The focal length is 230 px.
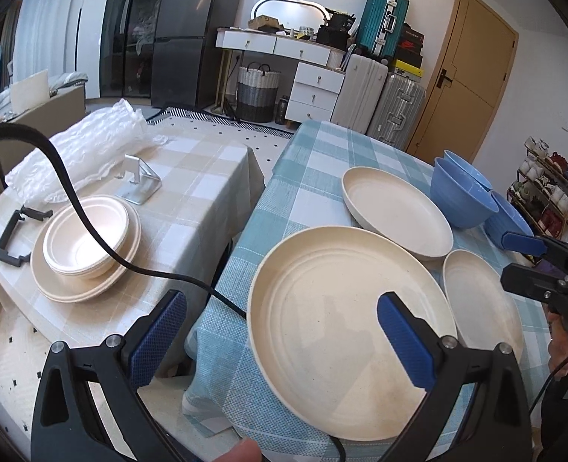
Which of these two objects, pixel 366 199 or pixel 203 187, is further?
pixel 203 187

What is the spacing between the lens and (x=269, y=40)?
154.6 centimetres

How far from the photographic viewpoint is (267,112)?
7.107ft

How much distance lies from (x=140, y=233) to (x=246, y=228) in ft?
0.539

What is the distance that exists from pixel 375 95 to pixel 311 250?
2148 mm

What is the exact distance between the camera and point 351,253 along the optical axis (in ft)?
0.866

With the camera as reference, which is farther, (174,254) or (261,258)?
(174,254)

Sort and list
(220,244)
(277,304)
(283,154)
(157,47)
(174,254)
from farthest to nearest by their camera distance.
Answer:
(157,47) → (220,244) → (283,154) → (174,254) → (277,304)

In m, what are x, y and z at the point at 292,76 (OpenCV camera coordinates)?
(0.092, -1.570, 1.977)

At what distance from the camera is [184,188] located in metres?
0.456

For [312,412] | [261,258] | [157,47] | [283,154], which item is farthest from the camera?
[157,47]

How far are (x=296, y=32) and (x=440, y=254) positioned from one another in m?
2.301

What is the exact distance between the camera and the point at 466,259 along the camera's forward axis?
305 mm

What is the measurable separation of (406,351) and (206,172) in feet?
1.754

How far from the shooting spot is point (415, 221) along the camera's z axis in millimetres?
375

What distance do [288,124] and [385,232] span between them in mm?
2194

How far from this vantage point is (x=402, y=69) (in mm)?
1623

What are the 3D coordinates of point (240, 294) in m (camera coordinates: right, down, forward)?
(-0.040, 0.059, 0.208)

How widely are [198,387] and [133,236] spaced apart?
23.1 cm

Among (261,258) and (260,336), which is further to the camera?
(261,258)

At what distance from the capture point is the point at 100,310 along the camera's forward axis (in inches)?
8.88

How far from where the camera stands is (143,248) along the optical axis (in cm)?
32.4

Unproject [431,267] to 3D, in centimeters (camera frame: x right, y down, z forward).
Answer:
(22.4, 5.7, 29.6)
